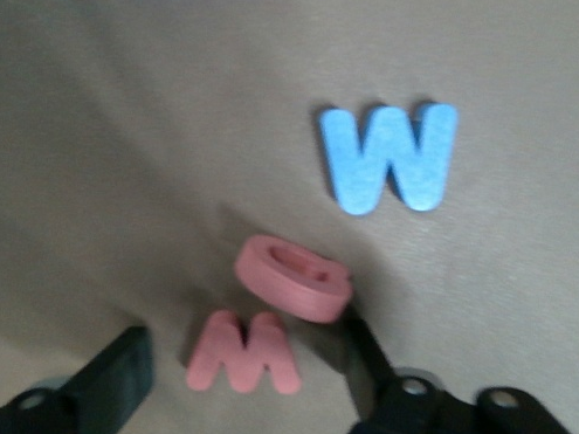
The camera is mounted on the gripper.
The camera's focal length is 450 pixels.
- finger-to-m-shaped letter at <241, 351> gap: 2.4 cm
